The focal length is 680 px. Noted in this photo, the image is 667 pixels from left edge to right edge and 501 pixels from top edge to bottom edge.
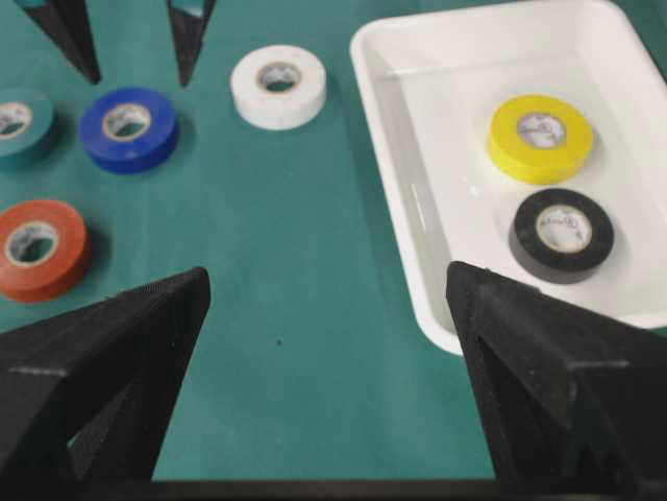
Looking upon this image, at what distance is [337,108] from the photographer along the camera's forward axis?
53.9 centimetres

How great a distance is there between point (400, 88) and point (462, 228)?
0.14 metres

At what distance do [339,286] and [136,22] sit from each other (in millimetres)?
323

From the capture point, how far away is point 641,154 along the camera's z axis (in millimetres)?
498

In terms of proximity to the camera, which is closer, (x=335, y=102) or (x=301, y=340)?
(x=301, y=340)

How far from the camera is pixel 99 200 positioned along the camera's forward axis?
1.633 feet

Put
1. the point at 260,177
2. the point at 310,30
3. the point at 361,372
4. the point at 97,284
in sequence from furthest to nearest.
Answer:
the point at 310,30 > the point at 260,177 > the point at 97,284 > the point at 361,372

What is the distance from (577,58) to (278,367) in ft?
1.18

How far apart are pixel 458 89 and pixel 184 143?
0.22 metres

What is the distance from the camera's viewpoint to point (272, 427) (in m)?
0.41

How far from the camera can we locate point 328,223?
0.48 meters

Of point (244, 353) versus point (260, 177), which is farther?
point (260, 177)

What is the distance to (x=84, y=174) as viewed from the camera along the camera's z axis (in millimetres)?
511

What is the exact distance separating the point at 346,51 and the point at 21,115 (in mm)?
267

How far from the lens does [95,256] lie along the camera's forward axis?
18.62 inches

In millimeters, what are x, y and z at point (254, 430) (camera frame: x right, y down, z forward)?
(-45, 101, 406)

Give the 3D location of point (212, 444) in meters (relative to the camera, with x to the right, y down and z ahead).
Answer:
(-0.071, 0.108, 0.403)

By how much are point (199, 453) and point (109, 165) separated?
229mm

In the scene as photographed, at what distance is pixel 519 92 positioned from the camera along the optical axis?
54.1 cm

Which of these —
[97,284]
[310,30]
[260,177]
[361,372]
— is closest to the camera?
[361,372]

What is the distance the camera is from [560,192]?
0.46m

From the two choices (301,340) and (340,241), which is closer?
(301,340)

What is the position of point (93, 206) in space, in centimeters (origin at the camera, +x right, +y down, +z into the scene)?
(-17.4, -4.1, 49.6)
